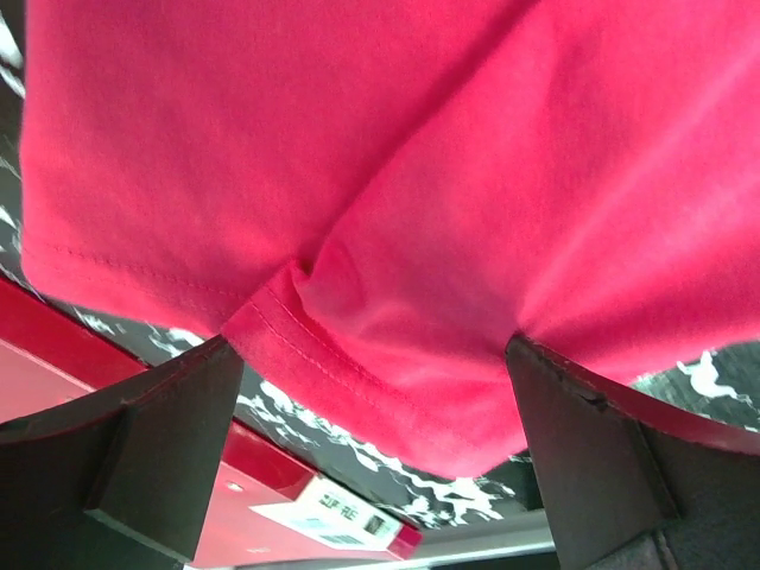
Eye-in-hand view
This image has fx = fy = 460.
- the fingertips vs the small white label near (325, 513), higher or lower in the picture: higher
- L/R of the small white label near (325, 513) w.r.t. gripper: left
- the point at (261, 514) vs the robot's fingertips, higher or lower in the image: lower
